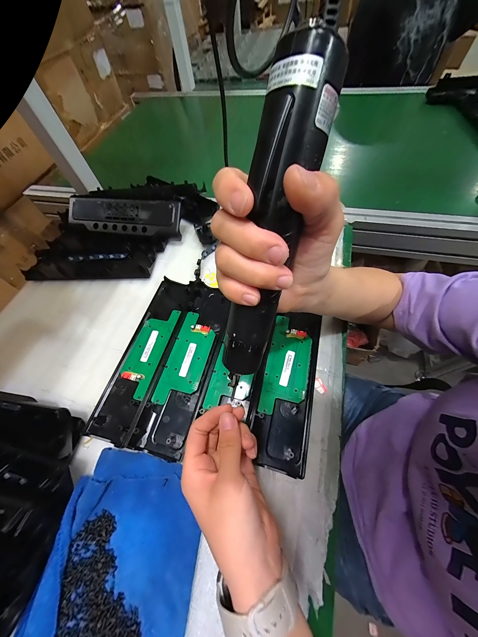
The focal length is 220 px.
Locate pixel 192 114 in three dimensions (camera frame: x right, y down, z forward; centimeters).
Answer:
(-19.4, -84.9, 93.4)

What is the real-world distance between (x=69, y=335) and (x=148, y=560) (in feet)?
1.05

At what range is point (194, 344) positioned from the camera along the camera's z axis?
327 millimetres

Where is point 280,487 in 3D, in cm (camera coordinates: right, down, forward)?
(4.6, 18.6, 24.6)

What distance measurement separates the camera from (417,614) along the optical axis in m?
0.28

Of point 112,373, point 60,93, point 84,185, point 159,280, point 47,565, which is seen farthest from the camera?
point 60,93

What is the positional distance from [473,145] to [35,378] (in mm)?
1023

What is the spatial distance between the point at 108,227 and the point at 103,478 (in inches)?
16.61

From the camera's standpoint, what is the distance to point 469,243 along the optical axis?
42.3 cm

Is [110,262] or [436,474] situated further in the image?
[110,262]

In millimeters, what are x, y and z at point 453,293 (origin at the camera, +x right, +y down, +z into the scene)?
(227, -27, 237)

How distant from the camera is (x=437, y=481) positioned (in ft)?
0.76

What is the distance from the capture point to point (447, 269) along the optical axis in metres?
0.48

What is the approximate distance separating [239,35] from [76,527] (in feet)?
6.37

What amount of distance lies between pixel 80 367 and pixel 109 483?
0.17 metres

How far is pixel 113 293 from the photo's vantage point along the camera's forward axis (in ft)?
1.31

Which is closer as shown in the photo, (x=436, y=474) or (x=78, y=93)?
(x=436, y=474)

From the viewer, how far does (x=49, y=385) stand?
32.9 centimetres

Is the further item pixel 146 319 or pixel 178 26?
pixel 178 26

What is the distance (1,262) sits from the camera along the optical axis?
31.30 inches

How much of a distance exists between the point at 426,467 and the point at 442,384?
17.6cm

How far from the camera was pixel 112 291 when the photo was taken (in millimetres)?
403

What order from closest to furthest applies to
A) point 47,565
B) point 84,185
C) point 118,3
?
point 47,565 → point 84,185 → point 118,3
